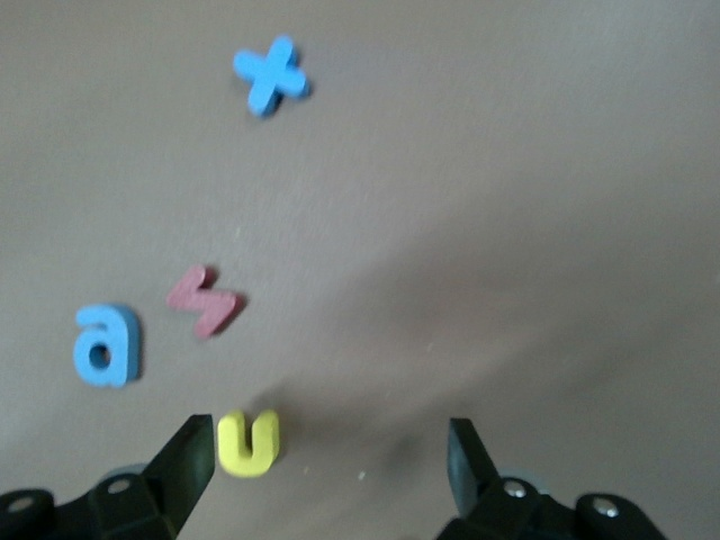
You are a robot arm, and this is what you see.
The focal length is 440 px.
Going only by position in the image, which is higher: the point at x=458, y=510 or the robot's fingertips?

the robot's fingertips

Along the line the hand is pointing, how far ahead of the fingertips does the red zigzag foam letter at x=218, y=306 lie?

0.7 inches

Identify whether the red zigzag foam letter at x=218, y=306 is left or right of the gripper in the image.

left

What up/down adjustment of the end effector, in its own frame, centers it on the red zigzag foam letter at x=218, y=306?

up by 1.7 inches

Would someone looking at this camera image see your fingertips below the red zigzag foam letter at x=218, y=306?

yes

